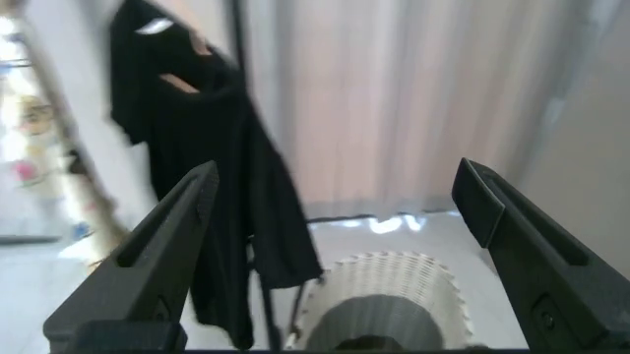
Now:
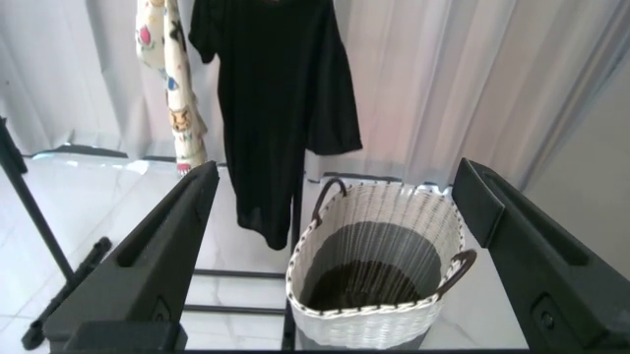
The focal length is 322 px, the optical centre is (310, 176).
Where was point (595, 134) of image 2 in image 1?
[565, 153]
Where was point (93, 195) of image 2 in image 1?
[18, 302]
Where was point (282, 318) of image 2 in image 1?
out of view
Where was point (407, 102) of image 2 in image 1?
[368, 137]
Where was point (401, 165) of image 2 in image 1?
[372, 200]
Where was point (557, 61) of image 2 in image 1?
[510, 77]
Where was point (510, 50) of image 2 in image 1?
[464, 72]
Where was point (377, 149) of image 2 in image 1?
[344, 188]
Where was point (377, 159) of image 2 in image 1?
[346, 198]
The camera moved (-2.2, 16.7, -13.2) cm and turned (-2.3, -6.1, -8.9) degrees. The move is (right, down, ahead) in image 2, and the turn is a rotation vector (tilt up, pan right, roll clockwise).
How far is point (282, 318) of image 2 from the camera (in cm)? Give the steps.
Same point in image 1: out of view, so can't triangulate
Depth by eye ≈ 101.2 cm
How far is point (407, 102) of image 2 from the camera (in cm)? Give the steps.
Same point in image 1: (368, 137)
Lens distortion: small
Without the rotation = (368, 137) rotated by (2.3, 6.1, 8.9) degrees = (411, 135)
Parallax in y = 135 − 102 = 33 px
Pixels from centre = 135 − 176 = -41 px
Depth = (focal length × move down − pixels from centre × move ahead) ÷ parallax = (322 × 16.7 − (-41) × (-13.2)) ÷ 33 = (5377.4 − 541.2) ÷ 33 = 4836.2 ÷ 33 = 146.6 cm
